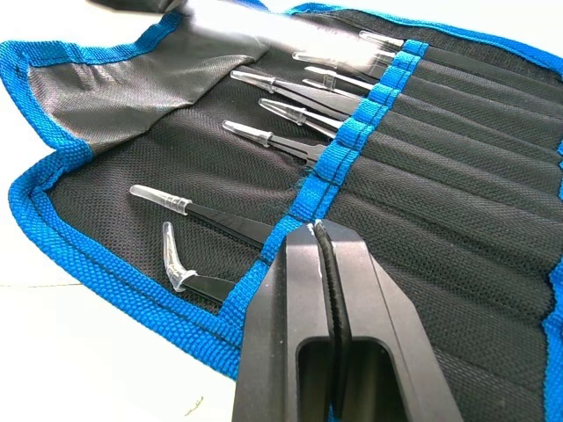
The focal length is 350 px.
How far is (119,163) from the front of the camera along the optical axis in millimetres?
133

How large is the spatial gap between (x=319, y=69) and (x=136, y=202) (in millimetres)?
115

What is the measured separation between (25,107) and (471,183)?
18.2 cm

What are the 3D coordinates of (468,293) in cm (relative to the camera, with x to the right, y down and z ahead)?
(5.8, 2.6, 10.6)

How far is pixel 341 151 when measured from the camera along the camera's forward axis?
13.4 cm

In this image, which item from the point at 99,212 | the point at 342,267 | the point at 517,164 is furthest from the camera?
the point at 517,164

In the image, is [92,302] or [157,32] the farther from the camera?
[157,32]

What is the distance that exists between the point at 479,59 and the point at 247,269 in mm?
185

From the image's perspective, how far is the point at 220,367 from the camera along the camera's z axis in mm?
86

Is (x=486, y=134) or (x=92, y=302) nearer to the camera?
(x=92, y=302)

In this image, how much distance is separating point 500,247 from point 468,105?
0.307ft

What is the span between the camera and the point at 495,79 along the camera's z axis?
0.19 m

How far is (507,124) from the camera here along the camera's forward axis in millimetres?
171

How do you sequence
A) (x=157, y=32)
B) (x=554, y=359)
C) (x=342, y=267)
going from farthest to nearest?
1. (x=157, y=32)
2. (x=554, y=359)
3. (x=342, y=267)

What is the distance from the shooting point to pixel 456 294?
10.6 centimetres

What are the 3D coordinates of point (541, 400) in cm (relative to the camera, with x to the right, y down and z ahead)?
(6.5, 4.8, 8.5)

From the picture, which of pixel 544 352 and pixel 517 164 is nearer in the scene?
pixel 544 352

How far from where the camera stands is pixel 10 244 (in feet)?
0.35

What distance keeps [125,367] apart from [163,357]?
1.0 cm

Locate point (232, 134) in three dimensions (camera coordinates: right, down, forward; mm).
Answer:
(-21, -31, 144)

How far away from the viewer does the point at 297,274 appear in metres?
0.07

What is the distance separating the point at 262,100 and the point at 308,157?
4.8cm

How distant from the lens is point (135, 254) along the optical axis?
10.7 cm
